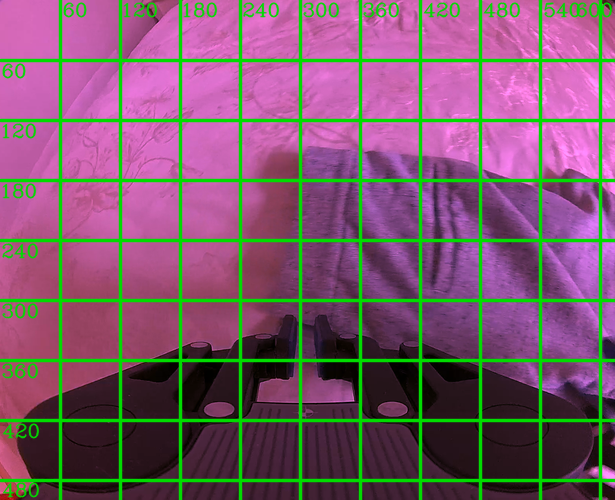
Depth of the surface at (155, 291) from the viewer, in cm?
Approximately 23 centimeters.

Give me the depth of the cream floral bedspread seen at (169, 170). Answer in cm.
Roughly 27 centimeters from the viewpoint.

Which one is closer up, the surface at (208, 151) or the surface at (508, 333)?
The surface at (508, 333) is closer to the camera.

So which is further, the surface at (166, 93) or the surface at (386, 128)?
It's the surface at (166, 93).

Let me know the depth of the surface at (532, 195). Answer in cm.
It's 17 centimeters away.

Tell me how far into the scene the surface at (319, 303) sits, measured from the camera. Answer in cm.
Roughly 18 centimeters.

